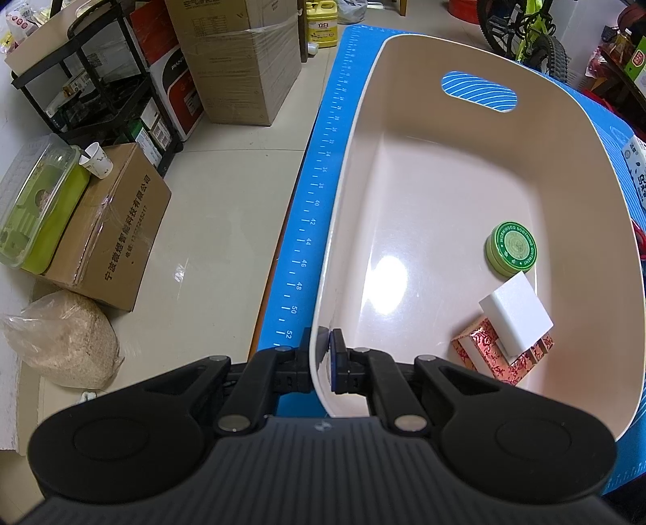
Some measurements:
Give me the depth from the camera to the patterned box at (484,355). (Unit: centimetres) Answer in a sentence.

Seen from the camera, the patterned box at (484,355) lies at a depth of 17.4 cm.

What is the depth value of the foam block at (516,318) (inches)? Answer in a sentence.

In camera coordinates, the foam block at (516,318) has a depth of 6.4 in.

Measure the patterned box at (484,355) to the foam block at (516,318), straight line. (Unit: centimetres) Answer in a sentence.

Measured in 3D, the distance from the patterned box at (484,355) to the foam block at (516,318) is 3.3 cm.

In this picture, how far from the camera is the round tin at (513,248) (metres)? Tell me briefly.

The depth of the round tin at (513,248) is 0.225 m.

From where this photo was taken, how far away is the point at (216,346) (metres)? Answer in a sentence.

The range from the camera to the point at (216,346) is 0.672 m.

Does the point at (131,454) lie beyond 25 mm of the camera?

yes

